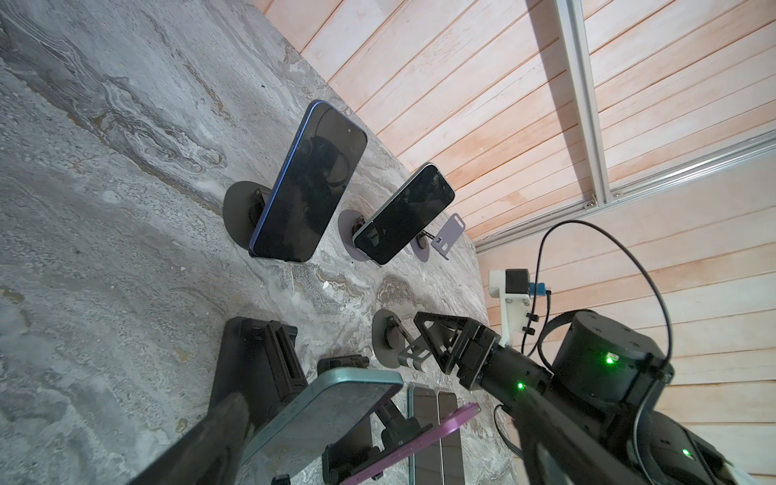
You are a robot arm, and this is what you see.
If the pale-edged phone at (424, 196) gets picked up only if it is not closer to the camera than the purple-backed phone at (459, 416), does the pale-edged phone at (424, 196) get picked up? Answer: Yes
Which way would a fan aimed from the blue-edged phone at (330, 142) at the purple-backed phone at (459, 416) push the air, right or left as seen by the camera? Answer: Right
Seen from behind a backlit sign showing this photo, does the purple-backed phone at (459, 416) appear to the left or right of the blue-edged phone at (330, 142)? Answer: Left
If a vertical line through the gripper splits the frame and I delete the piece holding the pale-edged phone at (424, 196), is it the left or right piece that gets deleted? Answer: Right
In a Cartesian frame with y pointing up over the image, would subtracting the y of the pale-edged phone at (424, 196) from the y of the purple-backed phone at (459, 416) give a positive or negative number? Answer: Negative
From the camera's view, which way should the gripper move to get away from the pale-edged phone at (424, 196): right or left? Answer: Left
